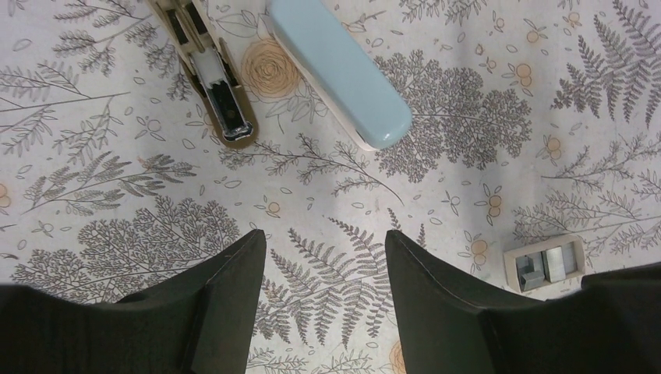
The spot at pixel (437, 324) and the spot at pixel (78, 294): which one is nearer to the camera?
The spot at pixel (437, 324).
Estimate depth: the spot at pixel (116, 279). (in mm)
228 millimetres.
Less than 200 millimetres between the lens and the spot at pixel (379, 157)?
Nope.
